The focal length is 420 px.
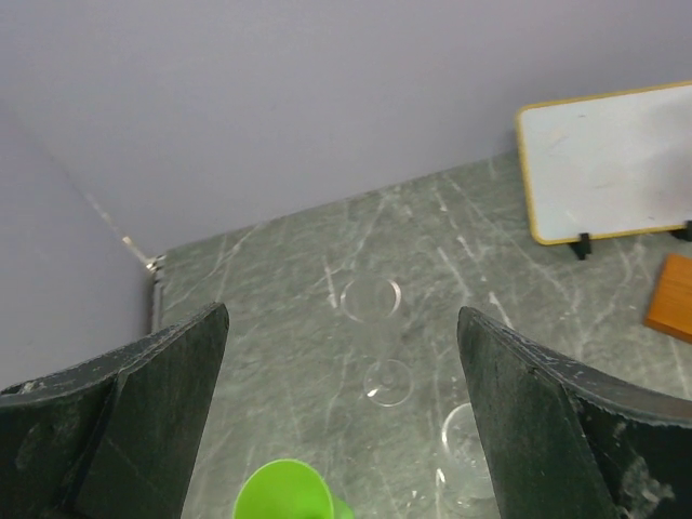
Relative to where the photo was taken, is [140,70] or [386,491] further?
[140,70]

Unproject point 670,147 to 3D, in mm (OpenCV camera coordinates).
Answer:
(475, -167, 609)

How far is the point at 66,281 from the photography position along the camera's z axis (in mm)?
538

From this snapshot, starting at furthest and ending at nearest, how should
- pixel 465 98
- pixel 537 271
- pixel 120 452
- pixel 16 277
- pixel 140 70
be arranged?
pixel 465 98
pixel 537 271
pixel 140 70
pixel 16 277
pixel 120 452

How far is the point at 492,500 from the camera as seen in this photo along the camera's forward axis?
110 millimetres

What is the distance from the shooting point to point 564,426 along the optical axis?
7.5 centimetres

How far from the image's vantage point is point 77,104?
0.55 metres

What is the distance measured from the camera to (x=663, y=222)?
0.60 metres

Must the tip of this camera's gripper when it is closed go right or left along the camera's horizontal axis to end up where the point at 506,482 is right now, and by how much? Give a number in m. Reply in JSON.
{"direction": "right", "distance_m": 0.037}

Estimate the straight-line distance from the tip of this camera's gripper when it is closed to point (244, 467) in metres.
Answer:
0.46

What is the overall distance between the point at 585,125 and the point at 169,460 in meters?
0.70

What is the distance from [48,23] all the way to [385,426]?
0.62 m

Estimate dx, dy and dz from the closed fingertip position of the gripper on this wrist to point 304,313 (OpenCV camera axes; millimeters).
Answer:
(-63, 58, 494)

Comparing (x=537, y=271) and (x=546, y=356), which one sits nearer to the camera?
(x=546, y=356)

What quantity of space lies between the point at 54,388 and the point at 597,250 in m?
0.70

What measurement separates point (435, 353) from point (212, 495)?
1.081ft

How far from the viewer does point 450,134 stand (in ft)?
2.37

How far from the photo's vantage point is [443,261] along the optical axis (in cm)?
66.0

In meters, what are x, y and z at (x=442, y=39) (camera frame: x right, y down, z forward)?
(0.138, -0.315, 0.594)

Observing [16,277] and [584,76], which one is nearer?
[16,277]

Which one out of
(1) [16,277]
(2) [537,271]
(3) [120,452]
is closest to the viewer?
(3) [120,452]

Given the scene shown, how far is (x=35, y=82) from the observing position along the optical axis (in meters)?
0.52

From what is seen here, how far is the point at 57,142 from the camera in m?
0.58

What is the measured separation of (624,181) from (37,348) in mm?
788

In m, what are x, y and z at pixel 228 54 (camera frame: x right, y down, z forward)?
(-0.152, -0.271, 0.548)

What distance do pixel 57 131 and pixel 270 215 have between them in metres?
0.34

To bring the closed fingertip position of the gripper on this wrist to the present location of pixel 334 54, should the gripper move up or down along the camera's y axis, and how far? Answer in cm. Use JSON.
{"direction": "up", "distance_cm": 30.4}
